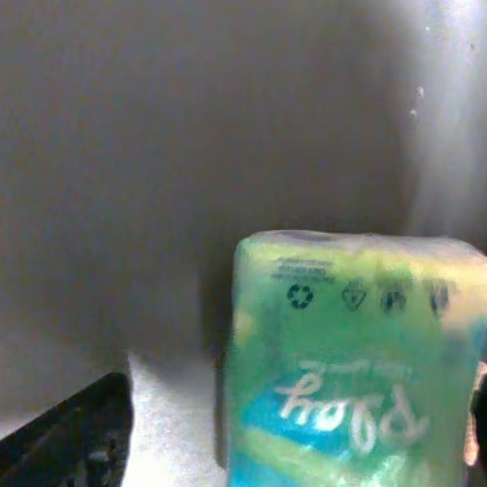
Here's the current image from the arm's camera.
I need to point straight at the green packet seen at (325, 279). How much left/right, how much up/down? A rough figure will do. Right 5 mm and up 34 mm
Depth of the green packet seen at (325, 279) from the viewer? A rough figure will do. 75 mm
